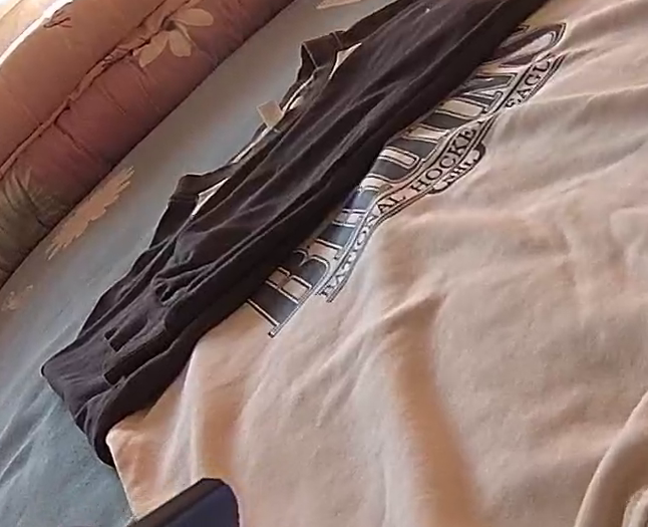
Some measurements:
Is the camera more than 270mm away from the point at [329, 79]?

yes

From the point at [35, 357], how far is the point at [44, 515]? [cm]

23.7cm

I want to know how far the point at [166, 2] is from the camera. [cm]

102.0cm

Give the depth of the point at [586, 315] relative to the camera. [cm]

21.9cm

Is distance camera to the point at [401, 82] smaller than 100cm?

yes

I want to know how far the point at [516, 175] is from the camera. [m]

0.310m

